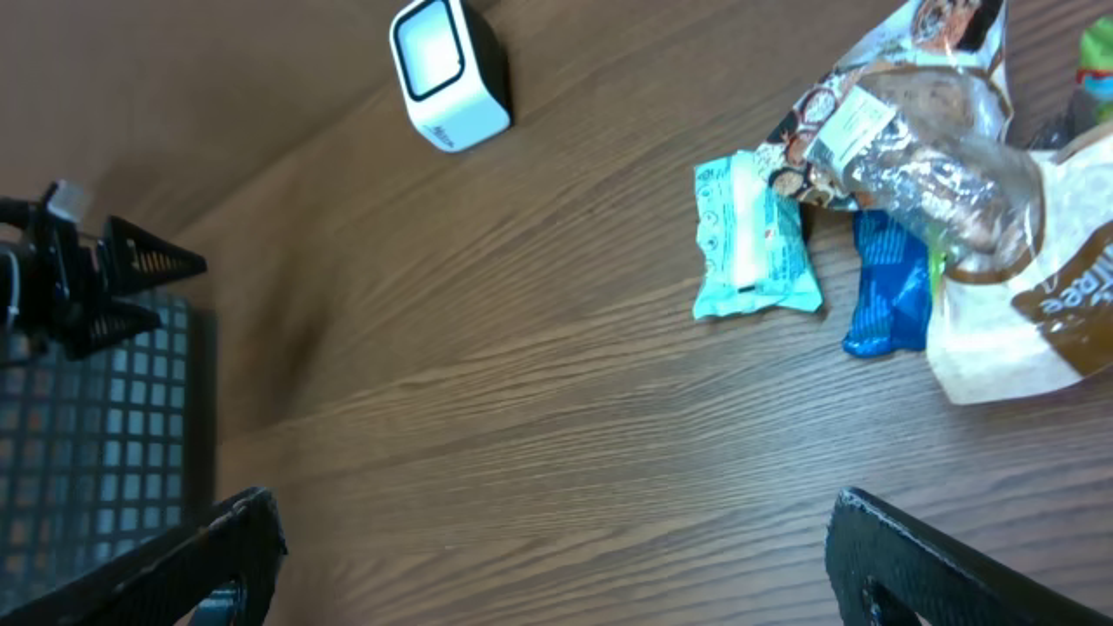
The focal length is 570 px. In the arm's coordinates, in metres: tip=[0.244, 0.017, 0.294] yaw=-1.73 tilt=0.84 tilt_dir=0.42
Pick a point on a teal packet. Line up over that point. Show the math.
Teal packet: pixel (759, 277)
Where the gripper would land: (809, 469)
Gap right in the picture: about -0.015 m
Gap up in the picture: about 0.117 m
Picture right, in the arm's axes = (cos(yaw), sin(yaw)) = (cos(-1.73), sin(-1.73)) = (-0.159, -0.987)
Picture up, in the arm's axes = (-sin(yaw), cos(yaw)) = (0.987, -0.159)
Move = gap right * picture right + gap up * picture up = -0.015 * (-0.159, -0.987) + 0.117 * (0.987, -0.159) = (0.118, -0.004) m
New position = tip + move = (0.244, 0.017) + (0.118, -0.004) = (0.362, 0.013) m
Length of the move = sqrt(0.118^2 + (-0.004)^2) = 0.118 m
Lined up before moving (within 0.02 m)? 0.118 >= 0.02, so no
